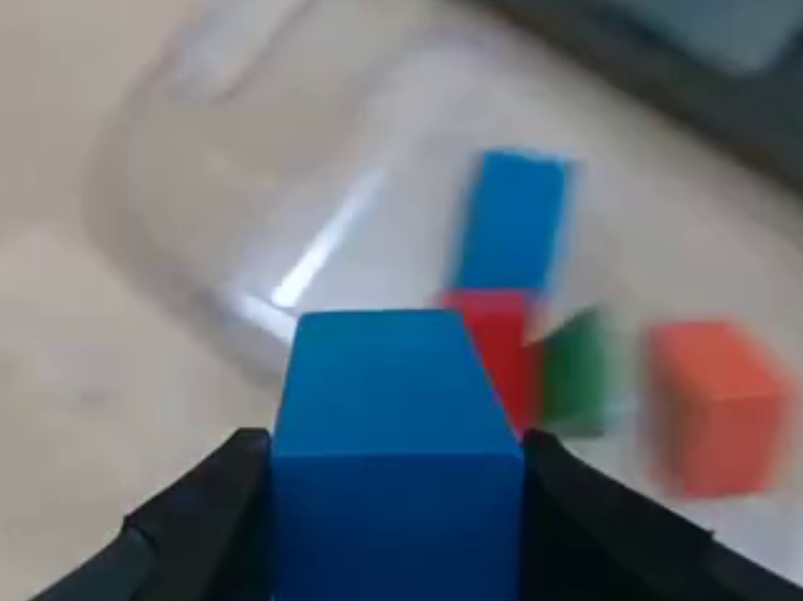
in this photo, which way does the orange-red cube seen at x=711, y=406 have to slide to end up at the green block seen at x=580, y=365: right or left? left
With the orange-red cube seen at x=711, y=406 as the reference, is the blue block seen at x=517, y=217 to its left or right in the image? left
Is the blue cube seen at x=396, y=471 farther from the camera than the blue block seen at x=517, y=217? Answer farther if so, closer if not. closer
